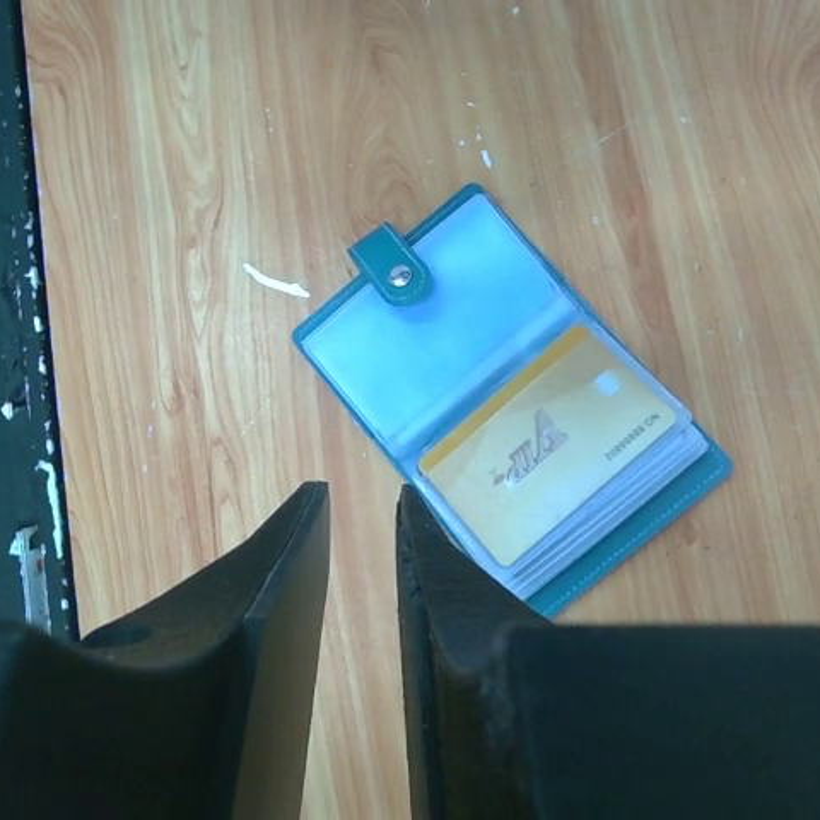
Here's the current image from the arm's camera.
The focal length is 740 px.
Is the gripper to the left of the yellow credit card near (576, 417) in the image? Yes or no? Yes
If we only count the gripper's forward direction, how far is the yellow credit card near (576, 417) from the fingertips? 96 millimeters
